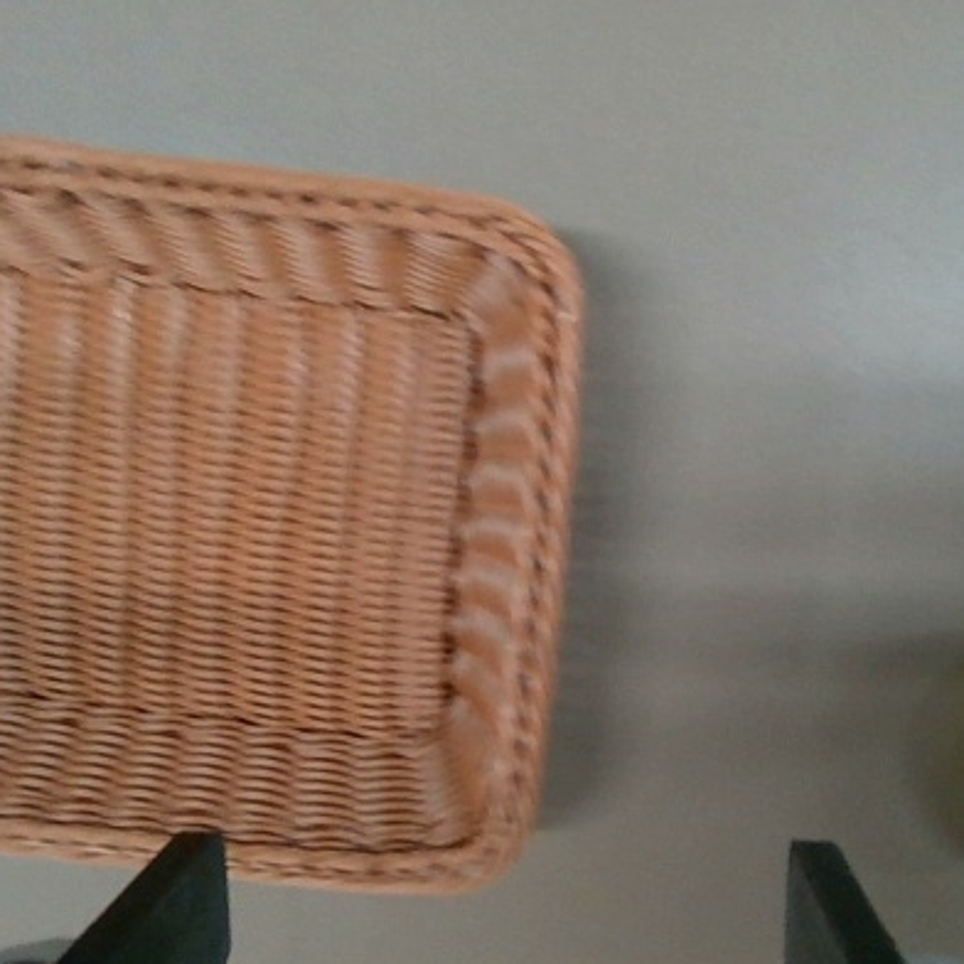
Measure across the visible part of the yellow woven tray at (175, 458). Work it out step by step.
True size ≈ 24.4 cm
Opposite edges: (118, 859), (186, 164)
Size in the image = sqrt((186 - 118)^2 + (859 - 164)^2) = 698 px
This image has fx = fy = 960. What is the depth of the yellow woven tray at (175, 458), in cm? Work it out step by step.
Depth = focal length * true size / size in the image = 960 * 24.4 / 698 = 33.6 cm
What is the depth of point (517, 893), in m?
0.416
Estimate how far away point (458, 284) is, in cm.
34.0
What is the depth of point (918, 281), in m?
0.372
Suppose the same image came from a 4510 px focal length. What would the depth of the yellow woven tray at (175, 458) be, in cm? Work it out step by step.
Depth = focal length * true size / size in the image = 4510 * 24.4 / 698 = 157.7 cm
